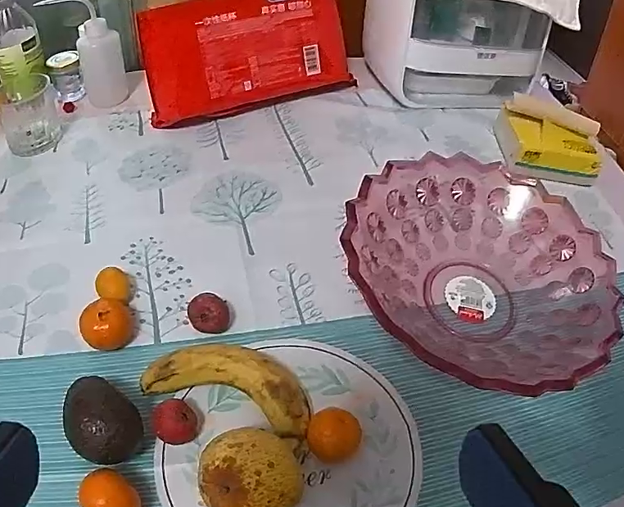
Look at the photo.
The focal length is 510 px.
the avocado at [99, 420] camera depth:
307 millimeters
the banana at [246, 376] camera depth:
370 millimeters
the worktop at [163, 187] camera depth:
547 millimeters
the small red fruit at [174, 420] camera depth:
337 millimeters
the tangerine at [334, 433] camera depth:
342 millimeters
the spot at [24, 481] camera depth:
91 millimeters
the spotted yellow pear at [250, 476] z-depth:
288 millimeters
the round white mat at [376, 467] or the spot at [14, 434] in front:
the spot at [14, 434]
